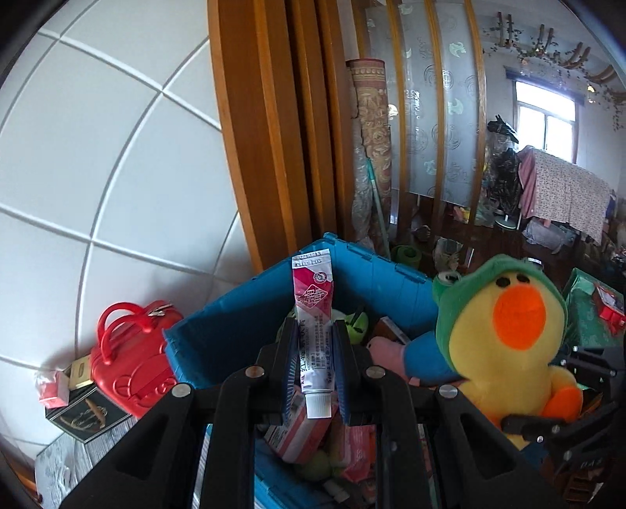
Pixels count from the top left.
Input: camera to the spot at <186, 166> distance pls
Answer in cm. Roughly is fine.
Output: 56 cm
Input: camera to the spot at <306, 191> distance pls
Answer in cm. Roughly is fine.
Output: 75 cm
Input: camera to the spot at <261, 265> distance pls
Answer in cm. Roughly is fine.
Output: 77 cm
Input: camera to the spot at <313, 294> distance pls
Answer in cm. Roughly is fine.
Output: 12 cm
